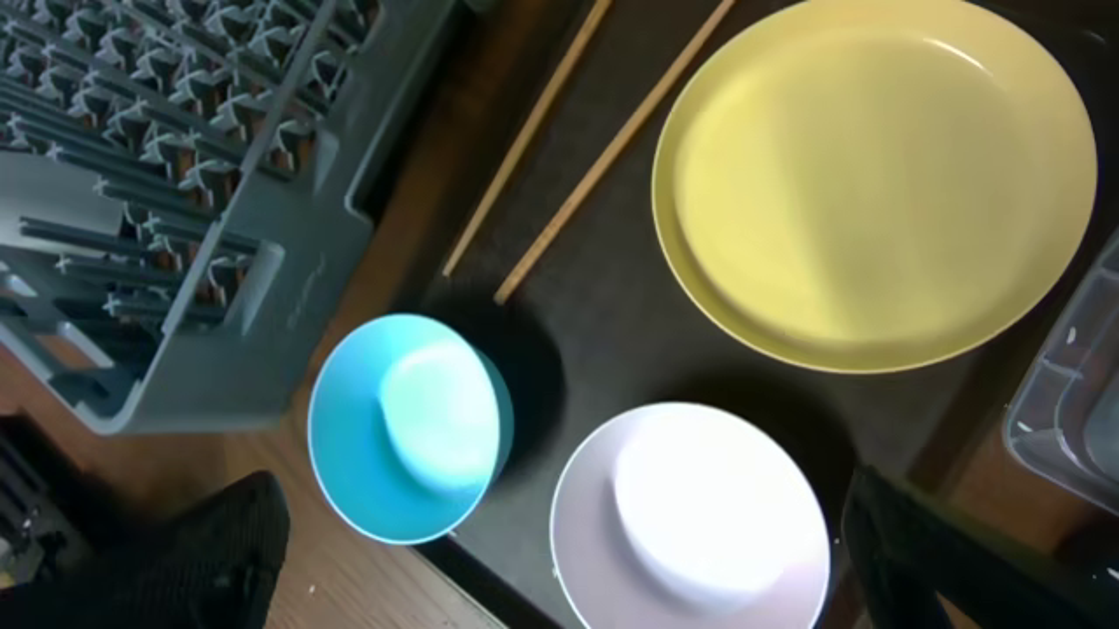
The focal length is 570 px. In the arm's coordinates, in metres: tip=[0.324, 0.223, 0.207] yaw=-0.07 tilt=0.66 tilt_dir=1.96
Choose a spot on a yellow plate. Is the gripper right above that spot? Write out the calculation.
Yellow plate: at (876, 165)
Where the gripper would land: (686, 441)
Gap right in the picture ≈ 0.095 m
Gap up in the picture ≈ 0.133 m
Picture right, in the arm's axes = (cos(yaw), sin(yaw)) = (cos(-0.07), sin(-0.07)) = (0.998, -0.070)
Picture up, in the arm's axes = (-sin(yaw), cos(yaw)) = (0.070, 0.998)
Move = gap right · picture right + gap up · picture up = 0.095 · (0.998, -0.070) + 0.133 · (0.070, 0.998) = (0.104, 0.126) m
New position = tip + move = (0.324, 0.223) + (0.104, 0.126) = (0.428, 0.349) m
Length of the move = √(0.104² + 0.126²) = 0.163 m
Lined up (within 0.02 m)? 0.163 ≥ 0.02, so no
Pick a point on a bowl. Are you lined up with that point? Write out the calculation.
Bowl: at (410, 418)
Where the gripper would land: (686, 441)
Gap right in the picture ≈ -0.168 m
Gap up in the picture ≈ 0.007 m
Picture right, in the arm's axes = (cos(yaw), sin(yaw)) = (cos(-0.07), sin(-0.07)) = (0.998, -0.070)
Picture up, in the arm's axes = (-sin(yaw), cos(yaw)) = (0.070, 0.998)
Move = gap right · picture right + gap up · picture up = -0.168 · (0.998, -0.070) + 0.007 · (0.070, 0.998) = (-0.167, 0.019) m
New position = tip + move = (0.324, 0.223) + (-0.167, 0.019) = (0.157, 0.242) m
Length of the move = √((-0.167)² + 0.019²) = 0.168 m
Lined up (within 0.02 m)? 0.168 ≥ 0.02, so no
